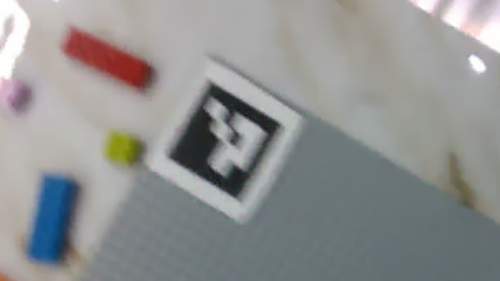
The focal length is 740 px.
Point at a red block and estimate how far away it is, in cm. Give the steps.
Location: (93, 52)
Opposite edges: (66, 38), (148, 79)
Span in pixels = sqrt((148 - 66)^2 + (79 - 38)^2) = 92 px
True span ≈ 5.3 cm
Distance from the camera = focal length * true span / span in pixels = 740 * 5.3 / 92 = 42.6 cm
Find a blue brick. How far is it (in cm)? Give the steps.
Location: (56, 200)
Opposite edges: (43, 262), (61, 176)
Span in pixels = sqrt((61 - 43)^2 + (262 - 176)^2) = 88 px
True span ≈ 4.9 cm
Distance from the camera = focal length * true span / span in pixels = 740 * 4.9 / 88 = 41.2 cm
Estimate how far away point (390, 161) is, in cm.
42.6
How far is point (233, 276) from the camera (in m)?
0.423
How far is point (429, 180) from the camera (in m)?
0.426
